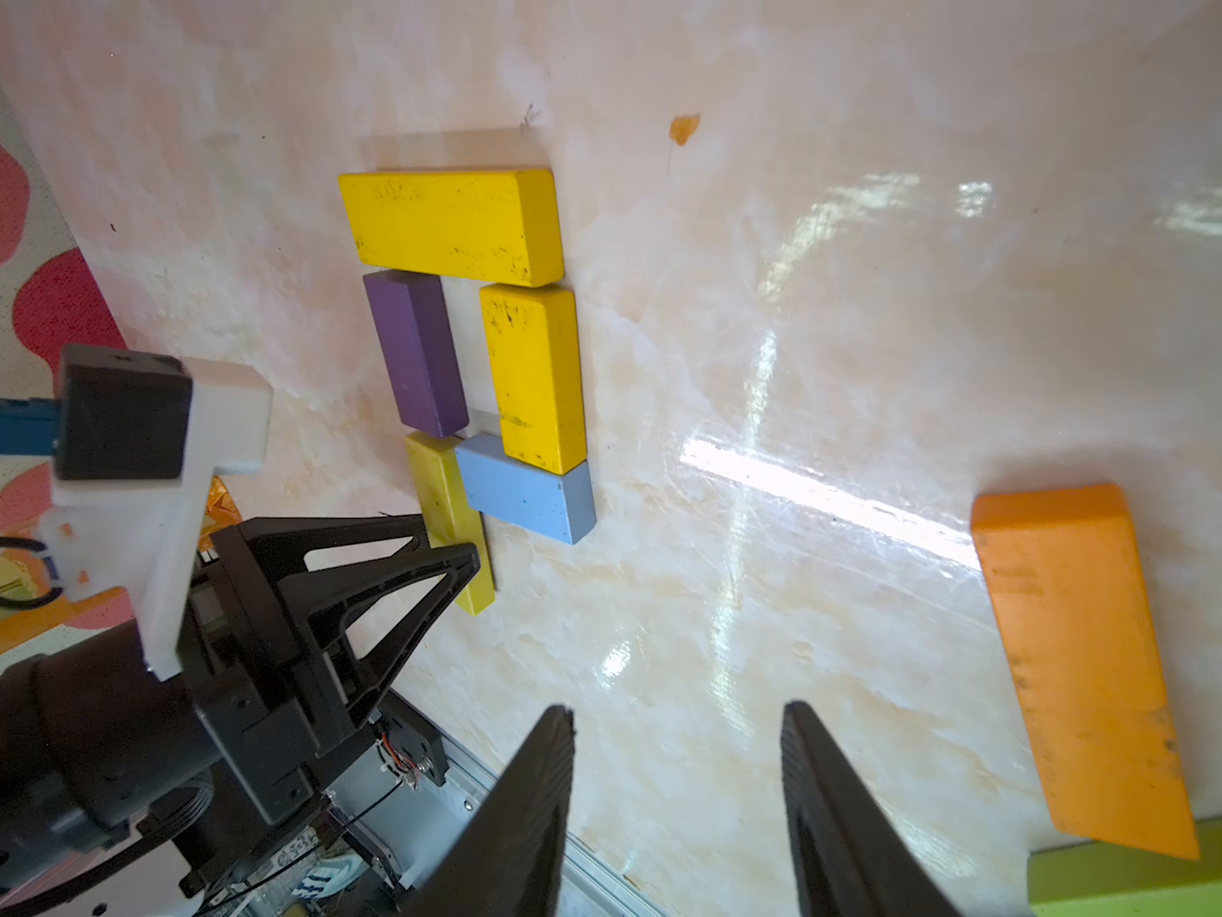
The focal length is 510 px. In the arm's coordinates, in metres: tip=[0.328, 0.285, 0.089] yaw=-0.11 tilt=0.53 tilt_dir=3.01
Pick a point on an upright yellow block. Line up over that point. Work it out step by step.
Upright yellow block: at (538, 377)
Spot straight below the gripper: (801, 523)
Offset right in the picture ≈ -0.087 m
Offset up in the picture ≈ 0.033 m
Picture right, in the arm's axes = (cos(yaw), sin(yaw)) = (cos(-0.11), sin(-0.11)) = (0.994, -0.110)
Picture up, in the arm's axes = (-sin(yaw), cos(yaw)) = (0.110, 0.994)
Move = offset right * picture right + offset up * picture up = -0.087 * (0.994, -0.110) + 0.033 * (0.110, 0.994) = (-0.083, 0.042) m
Target = tip + move = (0.328, 0.285) + (-0.083, 0.042) = (0.245, 0.327) m
Distance to move = sqrt((-0.083)^2 + 0.042^2) = 0.093 m
Already lined up (within 0.02 m)? 0.093 >= 0.02, so no
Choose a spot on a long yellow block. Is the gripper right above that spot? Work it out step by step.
Long yellow block: at (454, 225)
Spot straight below the gripper: (801, 523)
Offset right in the picture ≈ -0.115 m
Offset up in the picture ≈ 0.075 m
Picture right, in the arm's axes = (cos(yaw), sin(yaw)) = (cos(-0.11), sin(-0.11)) = (0.994, -0.110)
Picture up, in the arm's axes = (-sin(yaw), cos(yaw)) = (0.110, 0.994)
Move = offset right * picture right + offset up * picture up = -0.115 * (0.994, -0.110) + 0.075 * (0.110, 0.994) = (-0.106, 0.087) m
Target = tip + move = (0.328, 0.285) + (-0.106, 0.087) = (0.222, 0.372) m
Distance to move = sqrt((-0.106)^2 + 0.087^2) = 0.137 m
Lined up (within 0.02 m)? 0.137 >= 0.02, so no
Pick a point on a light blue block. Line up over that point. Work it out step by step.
Light blue block: at (529, 492)
Spot straight below the gripper: (801, 523)
Offset right in the picture ≈ -0.098 m
Offset up in the picture ≈ -0.012 m (measured parallel to the ground, though from here the point appears above the landing spot)
Picture right, in the arm's axes = (cos(yaw), sin(yaw)) = (cos(-0.11), sin(-0.11)) = (0.994, -0.110)
Picture up, in the arm's axes = (-sin(yaw), cos(yaw)) = (0.110, 0.994)
Move = offset right * picture right + offset up * picture up = -0.098 * (0.994, -0.110) + (-0.012) * (0.110, 0.994) = (-0.099, -0.001) m
Target = tip + move = (0.328, 0.285) + (-0.099, -0.001) = (0.229, 0.284) m
Distance to move = sqrt((-0.099)^2 + (-0.001)^2) = 0.099 m
Already lined up (within 0.02 m)? 0.099 >= 0.02, so no
